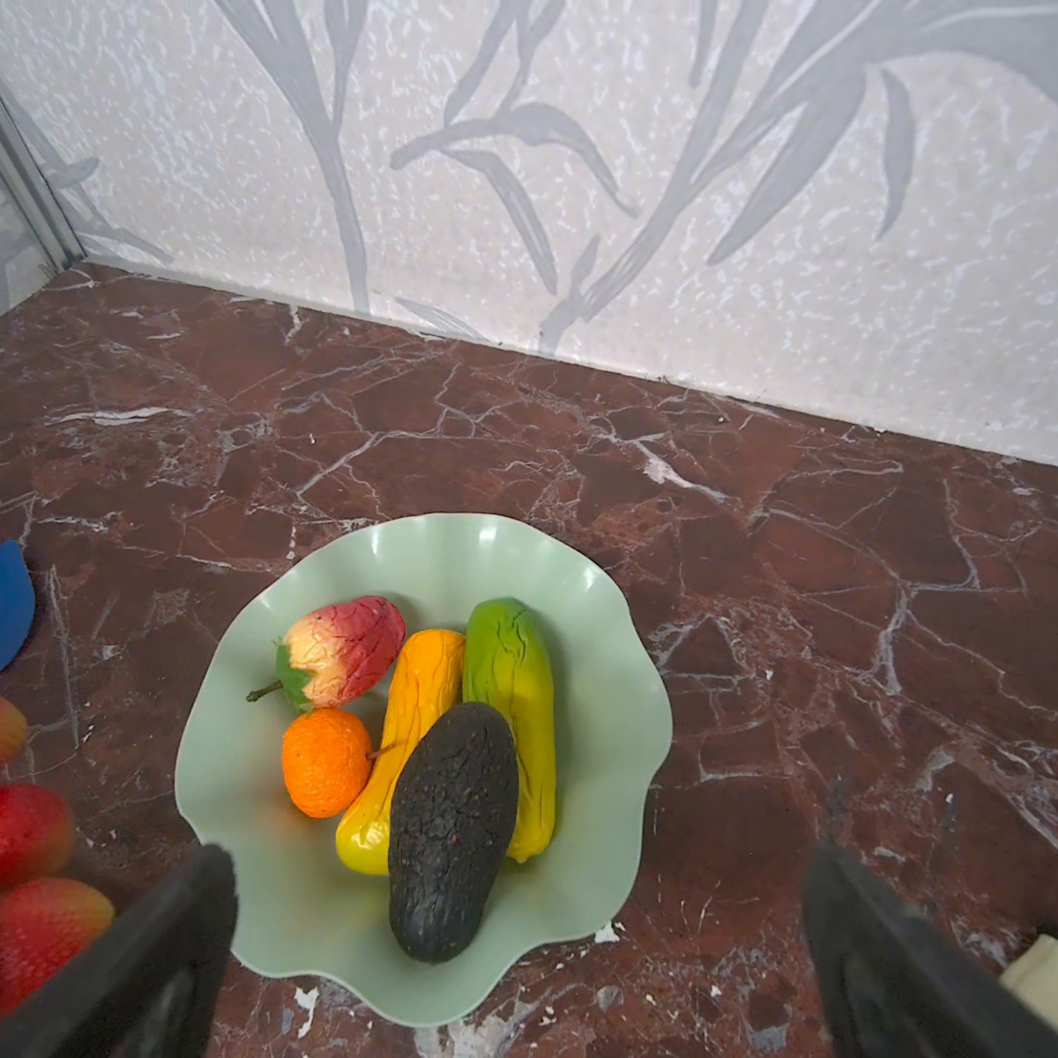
Query: Is it false that the fruit bowl at (x=443, y=563) is smaller than the avocado in real life?
A: no
B: yes
Result: B
Query: Suppose someone pokes the round orange at (x=326, y=743) so it slides left in the picture; does it go toward the centre or away from the centre of the frame?
A: toward the centre
B: away from the centre
Result: B
Query: Which would take more copies to span the length of a table: the round orange at (x=326, y=743) or the fruit bowl at (x=443, y=563)?
A: the fruit bowl
B: the round orange
Result: B
